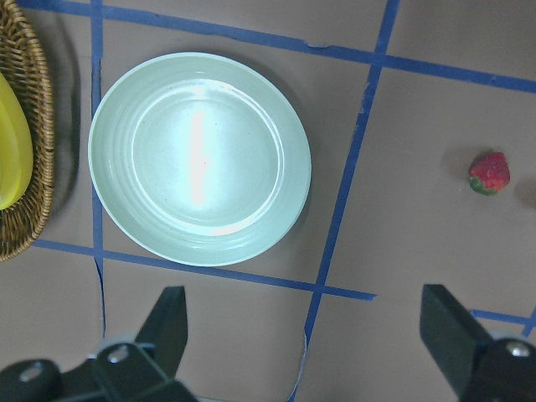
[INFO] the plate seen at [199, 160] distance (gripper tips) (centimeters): 23.5
